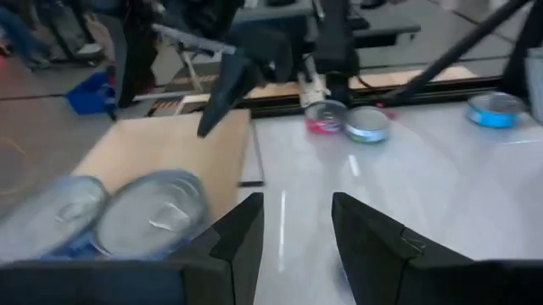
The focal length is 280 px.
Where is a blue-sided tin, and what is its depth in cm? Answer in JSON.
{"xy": [151, 223], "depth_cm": 20.9}
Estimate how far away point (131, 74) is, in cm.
25.7
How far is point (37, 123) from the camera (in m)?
2.676
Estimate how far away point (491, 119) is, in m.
0.517
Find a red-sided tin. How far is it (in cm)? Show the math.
Pixel: (327, 111)
Endpoints: (305, 116), (344, 116)
Size in pixels = 344 - 305 = 39 px
Real size ≈ 8.0 cm
Distance from the camera = focal length * real size / size in pixels = 280 * 8.0 / 39 = 57.4 cm
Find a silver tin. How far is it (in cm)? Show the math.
Pixel: (368, 122)
Endpoints: (345, 124), (389, 124)
Size in pixels = 389 - 345 = 44 px
Real size ≈ 8.0 cm
Distance from the camera = focal length * real size / size in pixels = 280 * 8.0 / 44 = 50.9 cm
